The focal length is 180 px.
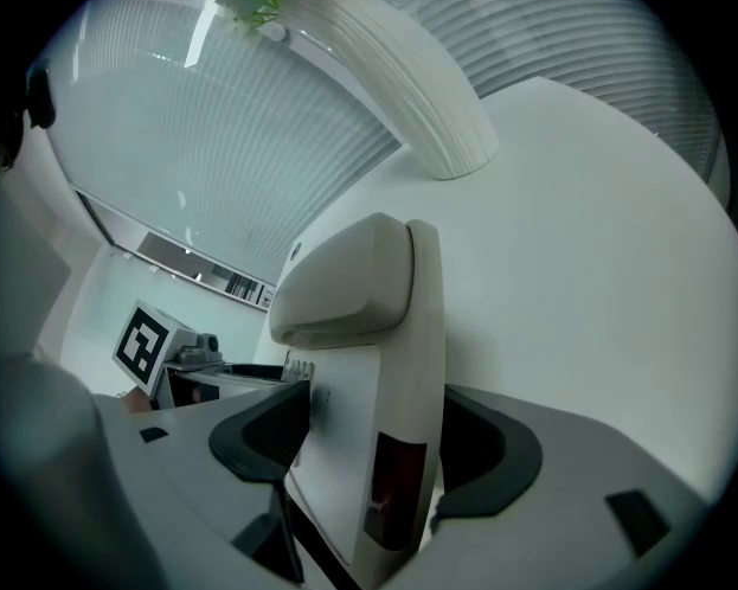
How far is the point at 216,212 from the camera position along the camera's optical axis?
506mm

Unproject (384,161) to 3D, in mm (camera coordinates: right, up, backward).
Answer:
(31, 268, -311)

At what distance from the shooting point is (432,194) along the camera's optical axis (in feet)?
0.56

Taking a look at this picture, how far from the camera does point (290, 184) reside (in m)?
0.43

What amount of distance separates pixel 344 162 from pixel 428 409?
483 millimetres

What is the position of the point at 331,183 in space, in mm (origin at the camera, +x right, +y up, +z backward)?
(-99, 295, -421)

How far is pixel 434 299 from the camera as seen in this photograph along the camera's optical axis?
61 mm

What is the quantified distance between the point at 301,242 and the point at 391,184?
357 millimetres

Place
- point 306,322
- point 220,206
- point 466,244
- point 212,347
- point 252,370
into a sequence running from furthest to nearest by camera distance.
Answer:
point 220,206 > point 252,370 > point 212,347 > point 466,244 > point 306,322

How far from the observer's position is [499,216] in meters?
0.10

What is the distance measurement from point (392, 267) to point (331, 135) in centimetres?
43.3

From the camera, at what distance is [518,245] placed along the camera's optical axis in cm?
9.0

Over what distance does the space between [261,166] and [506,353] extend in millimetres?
596

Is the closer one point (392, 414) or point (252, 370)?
point (392, 414)

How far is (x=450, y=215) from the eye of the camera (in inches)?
5.56

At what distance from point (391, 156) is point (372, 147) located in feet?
0.25

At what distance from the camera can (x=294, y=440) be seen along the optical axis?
6.3 centimetres

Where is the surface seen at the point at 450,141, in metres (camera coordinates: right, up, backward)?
(0.071, 0.132, -0.118)

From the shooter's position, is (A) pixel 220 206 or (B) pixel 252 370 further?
(A) pixel 220 206

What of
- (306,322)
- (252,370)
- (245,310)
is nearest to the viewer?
(306,322)

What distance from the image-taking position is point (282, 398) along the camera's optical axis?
61 millimetres

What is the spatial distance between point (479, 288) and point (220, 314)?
1864 millimetres

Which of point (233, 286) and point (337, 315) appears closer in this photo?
point (337, 315)
